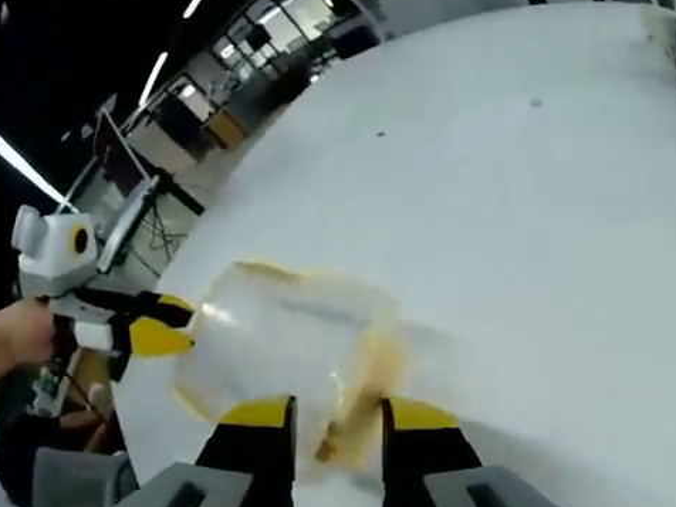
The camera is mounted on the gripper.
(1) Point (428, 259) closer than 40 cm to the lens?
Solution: Yes.
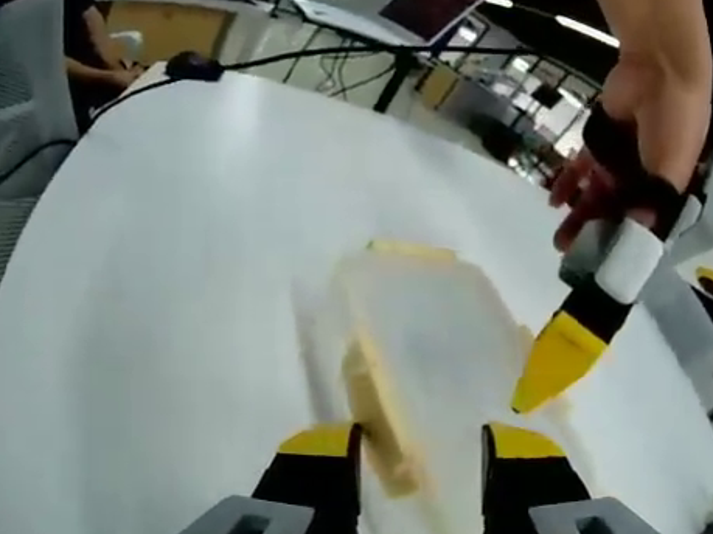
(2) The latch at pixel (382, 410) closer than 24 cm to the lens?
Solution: Yes.
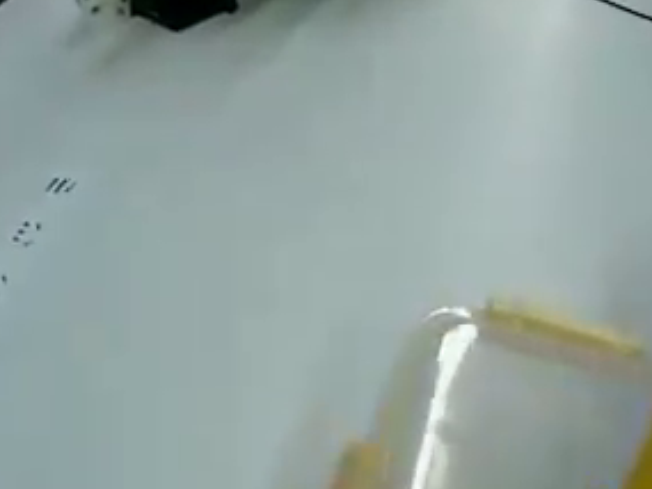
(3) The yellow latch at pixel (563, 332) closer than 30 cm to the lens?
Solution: Yes.
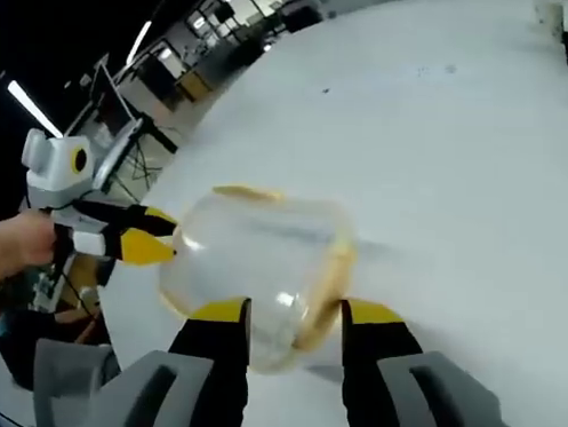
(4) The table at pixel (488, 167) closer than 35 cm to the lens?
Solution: Yes.
